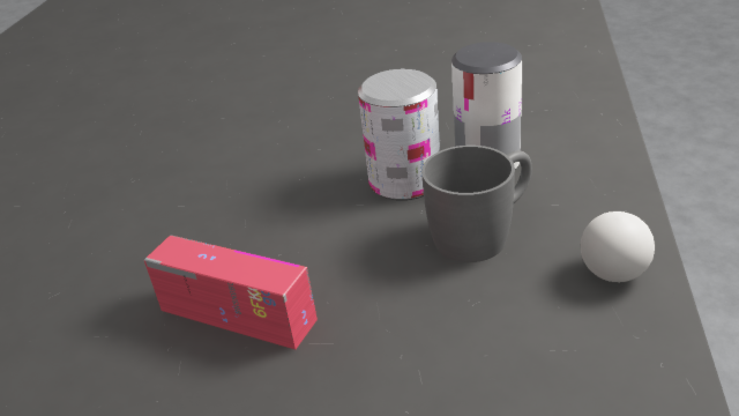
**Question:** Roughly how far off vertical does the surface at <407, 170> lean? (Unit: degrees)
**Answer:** 0

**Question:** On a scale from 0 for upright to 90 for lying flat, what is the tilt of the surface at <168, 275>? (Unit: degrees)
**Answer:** 0

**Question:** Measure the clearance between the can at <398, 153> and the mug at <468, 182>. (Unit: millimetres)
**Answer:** 42

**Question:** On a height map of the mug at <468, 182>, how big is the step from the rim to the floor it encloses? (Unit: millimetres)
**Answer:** 74

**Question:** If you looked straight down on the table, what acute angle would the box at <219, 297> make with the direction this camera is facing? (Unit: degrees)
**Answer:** 61

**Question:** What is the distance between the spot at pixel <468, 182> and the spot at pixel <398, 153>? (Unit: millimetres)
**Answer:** 71

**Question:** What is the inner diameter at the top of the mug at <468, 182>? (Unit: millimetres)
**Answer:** 73

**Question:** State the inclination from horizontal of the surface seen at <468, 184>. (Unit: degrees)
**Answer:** 86

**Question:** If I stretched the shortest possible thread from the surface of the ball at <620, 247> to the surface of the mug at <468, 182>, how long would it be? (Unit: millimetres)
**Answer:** 61

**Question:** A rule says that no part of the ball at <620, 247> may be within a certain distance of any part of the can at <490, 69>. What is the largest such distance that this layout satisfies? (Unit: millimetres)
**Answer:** 141

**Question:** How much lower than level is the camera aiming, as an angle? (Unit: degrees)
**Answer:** 35

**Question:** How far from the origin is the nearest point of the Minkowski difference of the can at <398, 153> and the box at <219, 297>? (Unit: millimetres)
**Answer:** 172

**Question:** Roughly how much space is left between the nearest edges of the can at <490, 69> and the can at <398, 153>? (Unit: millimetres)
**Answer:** 19

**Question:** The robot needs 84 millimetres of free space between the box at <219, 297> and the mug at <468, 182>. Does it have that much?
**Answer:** yep

